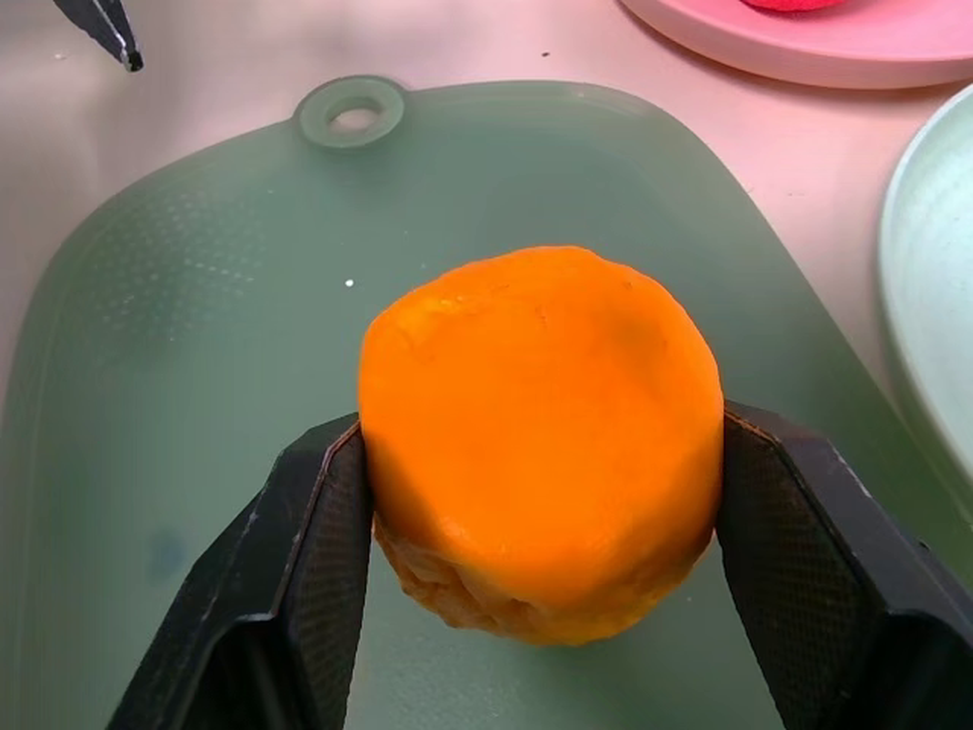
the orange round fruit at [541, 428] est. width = 5 centimetres.
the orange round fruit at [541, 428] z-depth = 8 centimetres.
